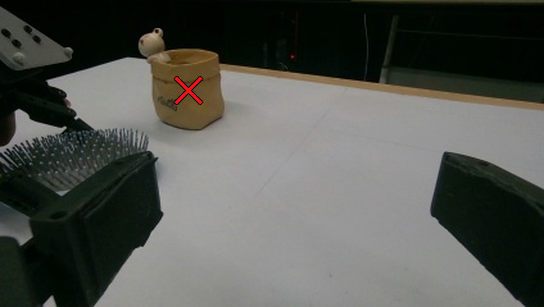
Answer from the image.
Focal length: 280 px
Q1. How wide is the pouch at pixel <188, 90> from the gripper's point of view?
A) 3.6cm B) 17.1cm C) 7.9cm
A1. C) 7.9cm

